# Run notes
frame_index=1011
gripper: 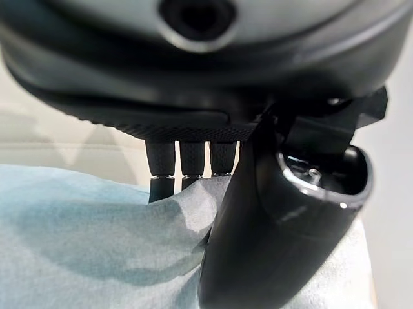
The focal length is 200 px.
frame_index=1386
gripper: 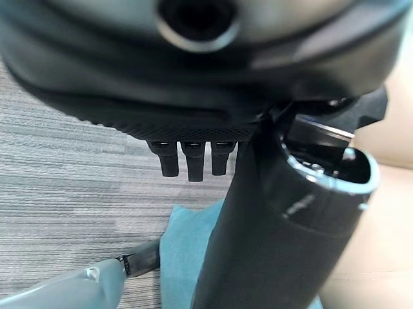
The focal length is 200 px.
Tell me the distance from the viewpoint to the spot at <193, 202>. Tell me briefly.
Roughly 61.3 cm.
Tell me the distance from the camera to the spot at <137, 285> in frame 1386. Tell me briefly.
Somewhere near 52.0 cm.
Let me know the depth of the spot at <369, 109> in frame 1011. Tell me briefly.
Roughly 6.8 cm.
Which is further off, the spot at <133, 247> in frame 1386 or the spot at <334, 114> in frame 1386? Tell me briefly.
Looks like the spot at <133, 247> in frame 1386.
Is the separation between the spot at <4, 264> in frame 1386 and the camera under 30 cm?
No.
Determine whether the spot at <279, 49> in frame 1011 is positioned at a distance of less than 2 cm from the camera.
No.
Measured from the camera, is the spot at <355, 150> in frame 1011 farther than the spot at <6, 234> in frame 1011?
No.
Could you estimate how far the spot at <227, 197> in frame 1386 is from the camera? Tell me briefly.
Around 9.6 cm.
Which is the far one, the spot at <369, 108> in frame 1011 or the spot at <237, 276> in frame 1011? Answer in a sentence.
I think the spot at <237, 276> in frame 1011.
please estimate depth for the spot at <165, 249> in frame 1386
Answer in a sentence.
I'd estimate 54.7 cm.
